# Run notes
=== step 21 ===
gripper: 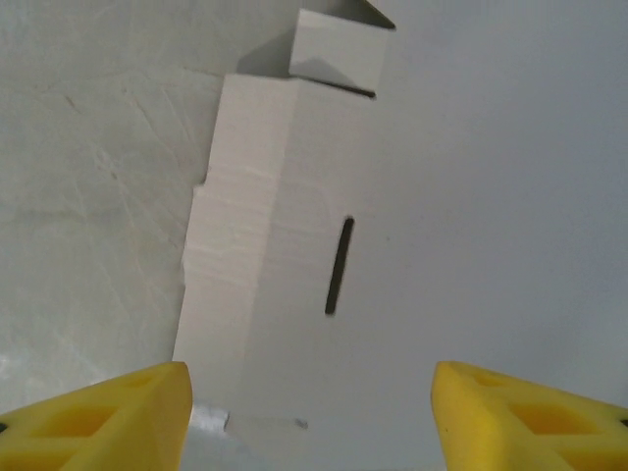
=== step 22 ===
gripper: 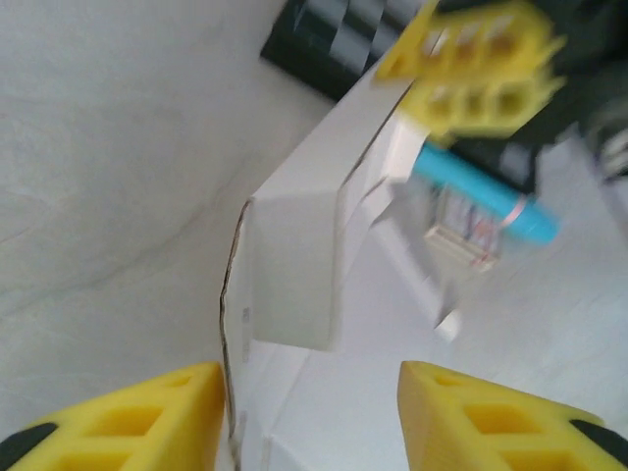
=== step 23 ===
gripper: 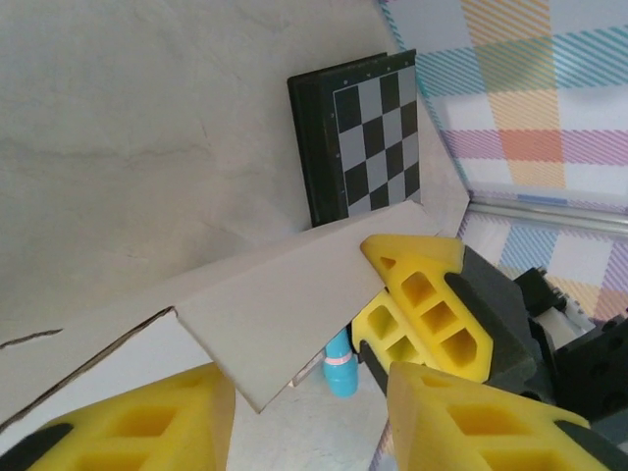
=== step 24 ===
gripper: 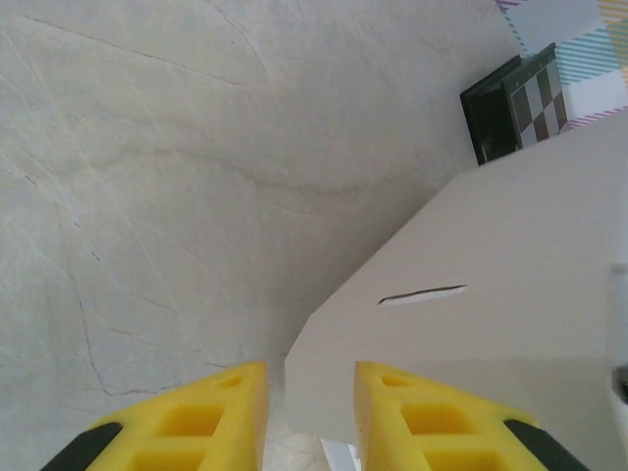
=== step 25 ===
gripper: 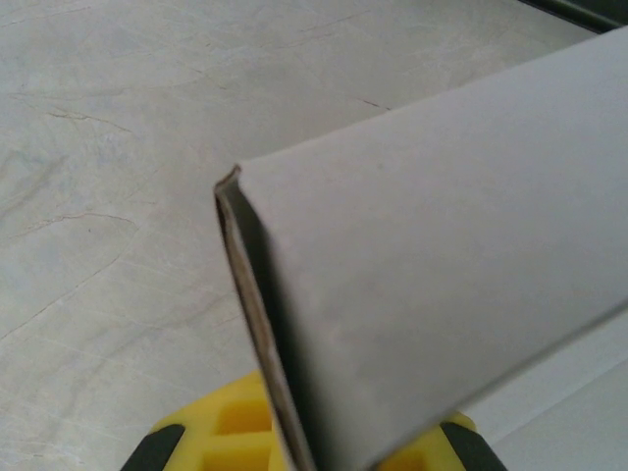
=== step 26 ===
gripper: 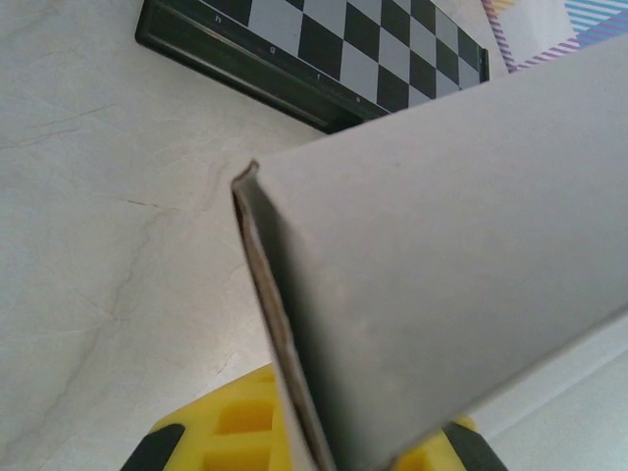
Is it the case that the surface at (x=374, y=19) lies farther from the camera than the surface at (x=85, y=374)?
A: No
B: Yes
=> B: Yes
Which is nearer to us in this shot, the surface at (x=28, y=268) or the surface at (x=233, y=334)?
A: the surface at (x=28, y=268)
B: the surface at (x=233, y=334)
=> A: the surface at (x=28, y=268)
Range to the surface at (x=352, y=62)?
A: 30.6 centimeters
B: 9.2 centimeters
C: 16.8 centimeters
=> A: 30.6 centimeters
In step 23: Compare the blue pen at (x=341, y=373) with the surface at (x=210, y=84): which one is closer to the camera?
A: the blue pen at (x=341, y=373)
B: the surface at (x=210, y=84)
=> B: the surface at (x=210, y=84)
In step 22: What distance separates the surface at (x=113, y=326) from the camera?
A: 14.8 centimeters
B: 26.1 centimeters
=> B: 26.1 centimeters
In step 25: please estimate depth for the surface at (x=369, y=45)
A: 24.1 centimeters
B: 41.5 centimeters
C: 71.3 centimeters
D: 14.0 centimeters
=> A: 24.1 centimeters
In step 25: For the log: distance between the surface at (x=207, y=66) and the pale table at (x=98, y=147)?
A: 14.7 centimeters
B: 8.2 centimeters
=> B: 8.2 centimeters
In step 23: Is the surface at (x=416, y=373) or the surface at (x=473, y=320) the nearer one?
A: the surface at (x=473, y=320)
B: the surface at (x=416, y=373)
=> B: the surface at (x=416, y=373)
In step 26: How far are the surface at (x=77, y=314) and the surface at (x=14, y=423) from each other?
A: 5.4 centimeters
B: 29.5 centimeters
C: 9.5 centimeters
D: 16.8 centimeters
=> A: 5.4 centimeters
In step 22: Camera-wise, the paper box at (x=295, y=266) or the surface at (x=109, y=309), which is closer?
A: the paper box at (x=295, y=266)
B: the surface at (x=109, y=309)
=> A: the paper box at (x=295, y=266)
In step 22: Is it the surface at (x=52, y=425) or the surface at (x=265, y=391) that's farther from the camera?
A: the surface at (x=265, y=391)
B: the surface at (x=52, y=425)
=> A: the surface at (x=265, y=391)
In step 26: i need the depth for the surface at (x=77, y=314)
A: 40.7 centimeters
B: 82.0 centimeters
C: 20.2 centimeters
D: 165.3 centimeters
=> C: 20.2 centimeters
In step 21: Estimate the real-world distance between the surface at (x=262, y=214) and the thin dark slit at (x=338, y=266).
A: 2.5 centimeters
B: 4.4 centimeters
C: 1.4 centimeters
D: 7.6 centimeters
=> B: 4.4 centimeters
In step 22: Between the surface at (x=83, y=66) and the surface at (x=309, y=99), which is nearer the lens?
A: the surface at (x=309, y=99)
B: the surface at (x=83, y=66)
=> B: the surface at (x=83, y=66)
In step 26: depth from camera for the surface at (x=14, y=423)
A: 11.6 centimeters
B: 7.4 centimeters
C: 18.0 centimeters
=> C: 18.0 centimeters
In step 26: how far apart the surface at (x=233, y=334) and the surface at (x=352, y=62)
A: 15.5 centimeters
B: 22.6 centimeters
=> B: 22.6 centimeters
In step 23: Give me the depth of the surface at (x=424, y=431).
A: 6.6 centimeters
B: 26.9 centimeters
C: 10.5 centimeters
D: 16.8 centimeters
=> A: 6.6 centimeters
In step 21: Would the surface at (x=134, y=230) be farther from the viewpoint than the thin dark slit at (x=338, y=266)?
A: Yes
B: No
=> B: No
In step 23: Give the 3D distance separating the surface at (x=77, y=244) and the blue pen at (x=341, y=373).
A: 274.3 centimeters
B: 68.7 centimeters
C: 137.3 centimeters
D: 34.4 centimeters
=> D: 34.4 centimeters
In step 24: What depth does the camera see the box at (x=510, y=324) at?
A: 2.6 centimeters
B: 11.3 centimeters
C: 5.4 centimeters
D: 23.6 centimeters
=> B: 11.3 centimeters
